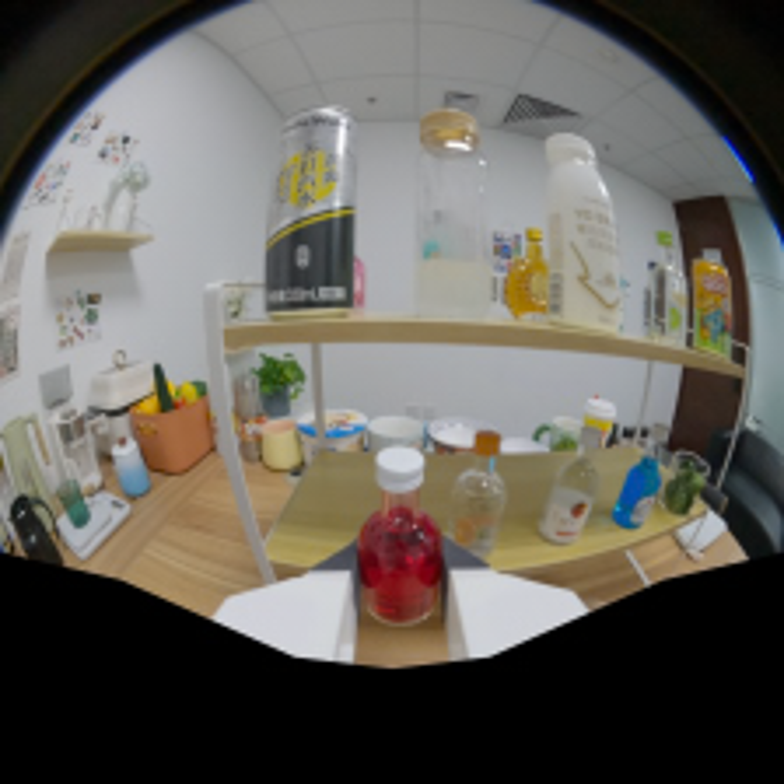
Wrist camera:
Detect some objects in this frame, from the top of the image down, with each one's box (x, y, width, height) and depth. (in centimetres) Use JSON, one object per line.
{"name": "black and yellow can", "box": [266, 105, 91, 213], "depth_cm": 14.3}
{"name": "clear glass jar", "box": [416, 108, 78, 210], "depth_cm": 15.2}
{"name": "white bottle", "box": [546, 133, 77, 199], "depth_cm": 14.1}
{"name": "small amber bottle", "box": [504, 228, 46, 94], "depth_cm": 25.6}
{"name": "green potted plant", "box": [252, 354, 56, 62], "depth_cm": 135.3}
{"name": "orange basket", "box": [130, 396, 84, 76], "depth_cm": 51.6}
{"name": "clear glass bottle", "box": [539, 427, 59, 119], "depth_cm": 18.8}
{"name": "clear glass bottle", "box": [448, 430, 60, 130], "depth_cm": 18.5}
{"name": "blue bottle", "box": [612, 455, 50, 73], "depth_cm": 19.1}

